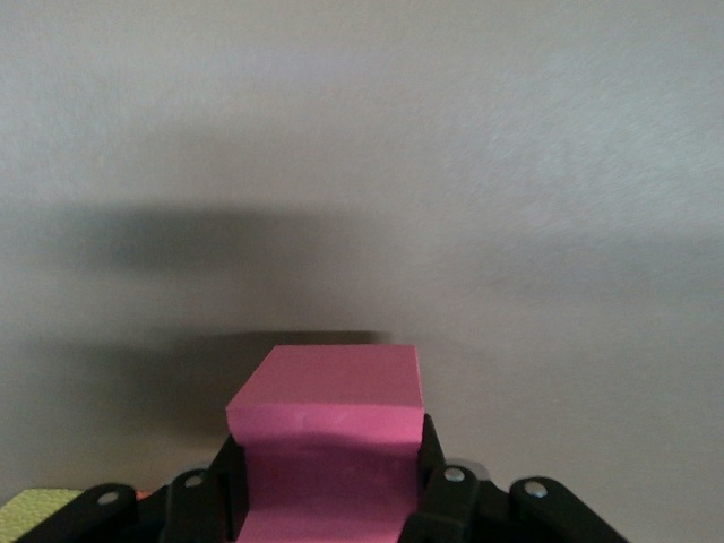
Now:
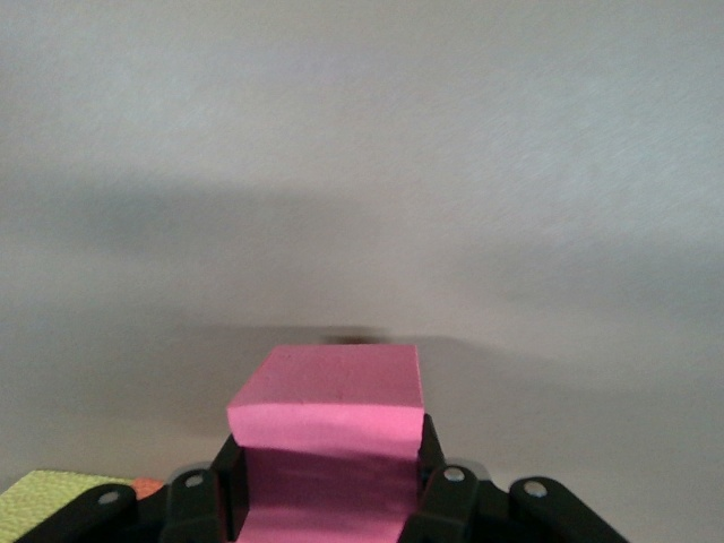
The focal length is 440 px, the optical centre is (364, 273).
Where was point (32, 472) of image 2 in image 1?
[24, 491]
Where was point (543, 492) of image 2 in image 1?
on the gripper
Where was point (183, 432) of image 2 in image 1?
[180, 445]
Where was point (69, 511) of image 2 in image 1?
on the gripper
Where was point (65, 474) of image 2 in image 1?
[57, 491]
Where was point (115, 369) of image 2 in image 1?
[109, 381]
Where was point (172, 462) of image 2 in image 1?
[169, 476]
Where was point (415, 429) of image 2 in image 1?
moved
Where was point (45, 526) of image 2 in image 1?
on the gripper
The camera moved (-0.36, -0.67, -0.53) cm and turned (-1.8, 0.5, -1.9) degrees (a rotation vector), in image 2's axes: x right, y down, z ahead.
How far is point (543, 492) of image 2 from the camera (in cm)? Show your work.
Same point in image 1: it moves with the camera, so can't triangulate
Depth ≈ 10.3 cm
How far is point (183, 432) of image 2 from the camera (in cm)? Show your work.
Same point in image 1: (180, 445)
Lens distortion: small
Corrected for the turn = (180, 445) rotated by (1.8, -0.5, 1.9) degrees = (172, 424)
Shift in x = 172 − 183 = -11 px
Pixels from centre = 172 − 364 = -192 px
Depth = (focal length × move right − pixels from centre × move ahead) ÷ shift = (440 × (-0.36) − (-192) × (-0.53)) ÷ (-11) = (-158.4 − 101.76) ÷ (-11) = -260.16 ÷ (-11) = 23.7 cm
